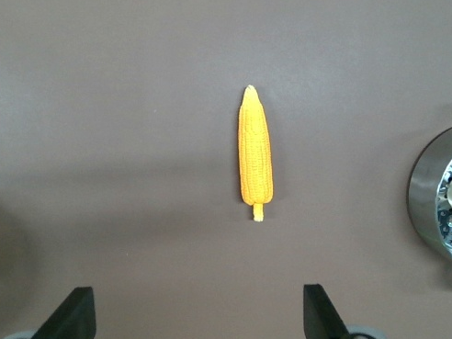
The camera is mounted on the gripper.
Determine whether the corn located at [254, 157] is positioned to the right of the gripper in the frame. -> yes
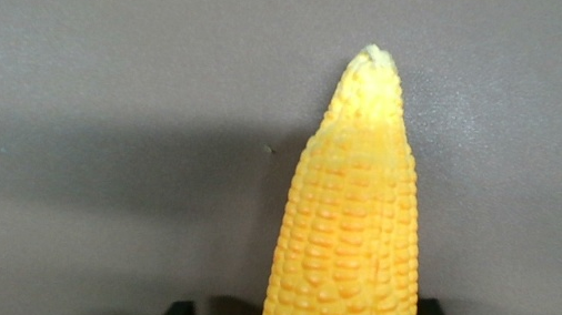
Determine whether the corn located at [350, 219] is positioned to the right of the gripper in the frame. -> yes
